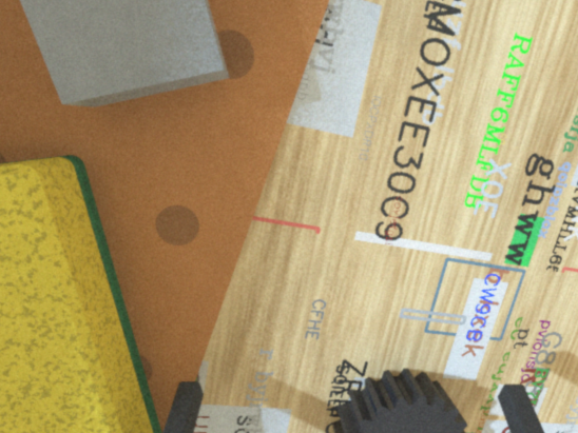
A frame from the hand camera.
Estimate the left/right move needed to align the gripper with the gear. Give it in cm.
right 1.9
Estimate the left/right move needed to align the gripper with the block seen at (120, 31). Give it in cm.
left 5.8
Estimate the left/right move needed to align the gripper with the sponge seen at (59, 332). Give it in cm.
left 7.8
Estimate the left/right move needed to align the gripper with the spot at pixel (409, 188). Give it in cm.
right 2.1
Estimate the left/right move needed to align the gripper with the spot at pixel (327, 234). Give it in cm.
left 0.8
